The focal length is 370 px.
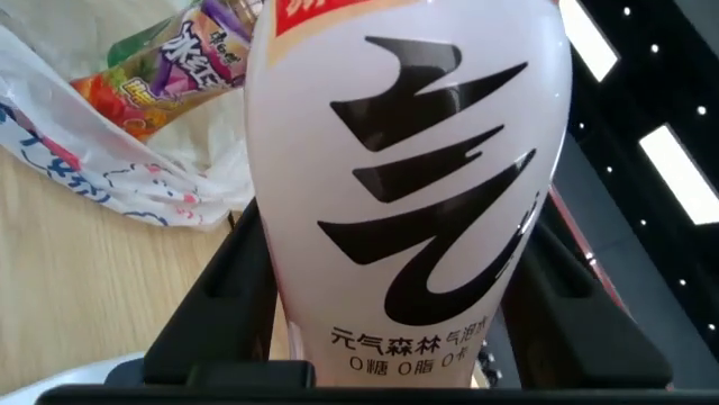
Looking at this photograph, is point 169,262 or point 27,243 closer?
point 27,243

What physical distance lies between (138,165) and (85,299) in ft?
0.285

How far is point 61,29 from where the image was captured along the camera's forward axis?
286 mm

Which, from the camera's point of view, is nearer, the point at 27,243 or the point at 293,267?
the point at 293,267

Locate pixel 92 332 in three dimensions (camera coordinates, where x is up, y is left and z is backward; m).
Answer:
(-0.072, 0.148, -0.207)

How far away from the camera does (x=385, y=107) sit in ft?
0.192

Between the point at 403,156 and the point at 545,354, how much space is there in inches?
2.14

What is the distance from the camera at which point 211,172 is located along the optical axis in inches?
13.40

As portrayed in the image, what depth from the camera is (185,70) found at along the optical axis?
0.734ft

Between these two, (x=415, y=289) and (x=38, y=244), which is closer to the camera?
(x=415, y=289)

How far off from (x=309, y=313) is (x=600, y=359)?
0.191 ft

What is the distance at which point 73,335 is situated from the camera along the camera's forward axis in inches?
7.79

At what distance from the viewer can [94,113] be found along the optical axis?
0.717ft

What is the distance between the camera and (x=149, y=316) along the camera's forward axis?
0.246 metres

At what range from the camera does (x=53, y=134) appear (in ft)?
0.655

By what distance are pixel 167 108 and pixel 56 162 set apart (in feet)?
0.230

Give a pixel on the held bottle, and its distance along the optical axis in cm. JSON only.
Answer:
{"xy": [404, 192], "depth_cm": 6.4}

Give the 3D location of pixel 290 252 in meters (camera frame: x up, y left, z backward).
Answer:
(-0.010, 0.014, -0.078)
